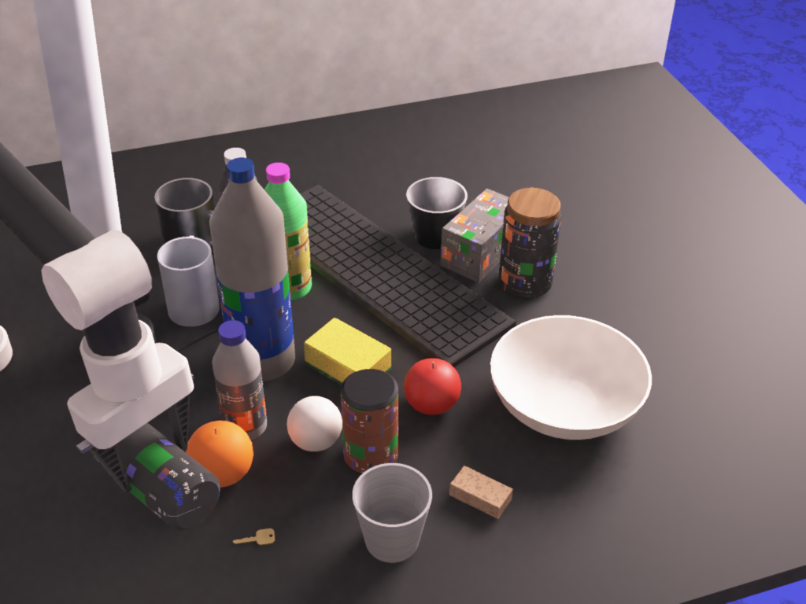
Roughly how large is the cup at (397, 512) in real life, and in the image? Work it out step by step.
Physical size ≈ 10.5 cm
Opposite edges: (383, 464), (410, 556)
Size in the image = √((410 − 383)² + (556 − 464)²) = 96 px
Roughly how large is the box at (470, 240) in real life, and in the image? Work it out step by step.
Physical size ≈ 12.4 cm
Opposite edges: (466, 277), (477, 196)
Size in the image = √((477 − 466)² + (277 − 196)²) = 82 px
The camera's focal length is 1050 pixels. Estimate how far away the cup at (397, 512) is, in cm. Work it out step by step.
Depth = focal length × physical size ÷ size in the image = 1050 × 10.5 ÷ 96 = 114.8 cm
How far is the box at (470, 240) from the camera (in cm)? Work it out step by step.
Depth = focal length × physical size ÷ size in the image = 1050 × 12.4 ÷ 82 = 158.8 cm
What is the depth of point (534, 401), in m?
1.349
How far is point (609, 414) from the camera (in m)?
1.327
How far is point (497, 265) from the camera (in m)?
1.560
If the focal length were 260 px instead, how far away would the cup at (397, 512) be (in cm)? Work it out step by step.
Depth = focal length × physical size ÷ size in the image = 260 × 10.5 ÷ 96 = 28.4 cm
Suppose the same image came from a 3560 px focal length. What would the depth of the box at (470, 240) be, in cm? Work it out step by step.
Depth = focal length × physical size ÷ size in the image = 3560 × 12.4 ÷ 82 = 538.3 cm
